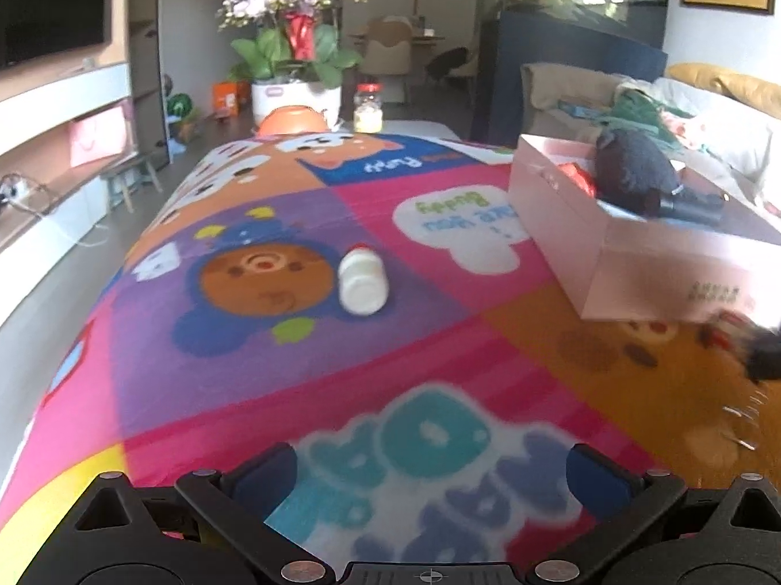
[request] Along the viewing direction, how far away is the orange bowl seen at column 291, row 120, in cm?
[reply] Close to 75.3 cm.
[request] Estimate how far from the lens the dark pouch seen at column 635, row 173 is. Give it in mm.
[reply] It's 296 mm away.
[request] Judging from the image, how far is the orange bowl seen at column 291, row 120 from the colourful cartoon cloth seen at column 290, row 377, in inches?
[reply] approx 29.8 in
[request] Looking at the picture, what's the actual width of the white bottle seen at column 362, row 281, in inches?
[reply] About 1.1 in, judging by the image.
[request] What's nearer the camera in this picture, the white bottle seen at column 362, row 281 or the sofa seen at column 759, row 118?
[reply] Pretty sure it's the white bottle.
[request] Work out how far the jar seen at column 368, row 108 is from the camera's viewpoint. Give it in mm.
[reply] 1071 mm from the camera.
